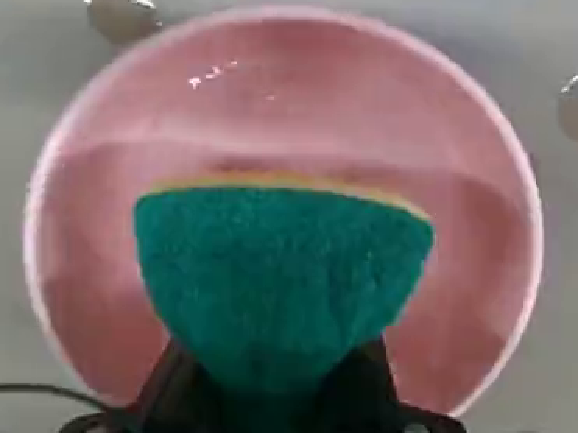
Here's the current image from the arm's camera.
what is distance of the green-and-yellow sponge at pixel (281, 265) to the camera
About 123 millimeters.

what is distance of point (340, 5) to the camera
About 188 millimeters.

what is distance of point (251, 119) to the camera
About 189 millimeters.

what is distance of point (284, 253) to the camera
About 122 millimeters.

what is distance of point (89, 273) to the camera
About 183 millimeters.

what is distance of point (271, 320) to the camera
About 124 millimeters.

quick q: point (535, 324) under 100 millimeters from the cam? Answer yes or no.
no

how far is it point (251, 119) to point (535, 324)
Around 133 millimeters.

